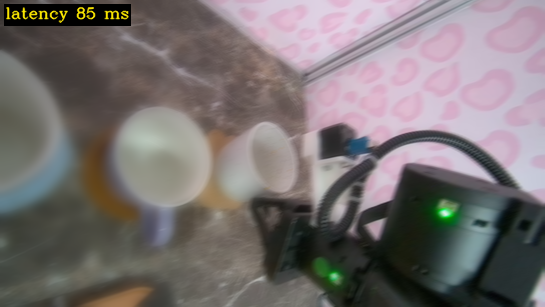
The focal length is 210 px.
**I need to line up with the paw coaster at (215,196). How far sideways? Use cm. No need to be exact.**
left by 8 centimeters

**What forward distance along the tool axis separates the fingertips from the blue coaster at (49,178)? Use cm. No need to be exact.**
12 centimeters

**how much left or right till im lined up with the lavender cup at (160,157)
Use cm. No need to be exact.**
left by 14 centimeters

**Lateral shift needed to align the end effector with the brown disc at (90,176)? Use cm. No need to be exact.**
left by 18 centimeters

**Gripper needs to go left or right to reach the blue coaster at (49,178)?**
left

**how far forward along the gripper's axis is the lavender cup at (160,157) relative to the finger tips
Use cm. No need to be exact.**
19 centimeters

